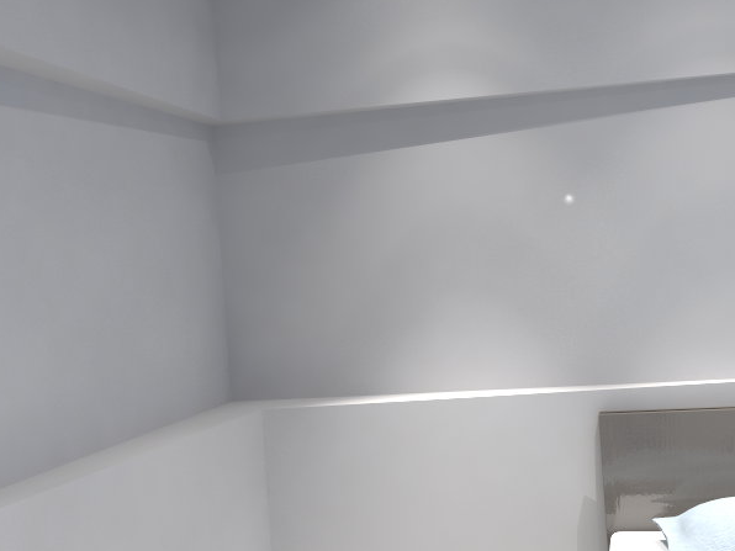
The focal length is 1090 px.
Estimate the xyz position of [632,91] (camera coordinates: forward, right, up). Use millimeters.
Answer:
(3975, 974, 677)

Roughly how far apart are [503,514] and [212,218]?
1590 millimetres

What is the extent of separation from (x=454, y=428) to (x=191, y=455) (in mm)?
986

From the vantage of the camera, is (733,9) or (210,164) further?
(210,164)

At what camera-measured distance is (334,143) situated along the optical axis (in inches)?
168

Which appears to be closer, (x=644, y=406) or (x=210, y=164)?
(x=644, y=406)

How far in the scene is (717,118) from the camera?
3905 millimetres

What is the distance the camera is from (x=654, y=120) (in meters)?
3.96

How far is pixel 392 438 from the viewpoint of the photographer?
157 inches

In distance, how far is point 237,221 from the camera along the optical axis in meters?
4.36

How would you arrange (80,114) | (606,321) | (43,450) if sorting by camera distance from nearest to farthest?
(43,450), (80,114), (606,321)

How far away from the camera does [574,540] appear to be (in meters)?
3.92

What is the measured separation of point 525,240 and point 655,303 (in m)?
0.53

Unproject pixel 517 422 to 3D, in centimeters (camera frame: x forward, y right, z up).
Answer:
(394, 54, -53)

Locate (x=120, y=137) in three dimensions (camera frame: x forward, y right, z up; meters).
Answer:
(3.60, -0.80, 0.45)

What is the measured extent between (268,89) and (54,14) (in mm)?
1293

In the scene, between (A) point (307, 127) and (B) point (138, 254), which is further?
(A) point (307, 127)

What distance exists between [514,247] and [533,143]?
0.39m

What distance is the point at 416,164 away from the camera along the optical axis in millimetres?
4181

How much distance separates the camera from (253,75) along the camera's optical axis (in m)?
4.22

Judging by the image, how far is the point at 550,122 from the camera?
4.05 meters

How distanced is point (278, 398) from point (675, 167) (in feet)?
5.79

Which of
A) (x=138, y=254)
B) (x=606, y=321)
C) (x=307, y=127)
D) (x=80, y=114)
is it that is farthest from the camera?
(x=307, y=127)
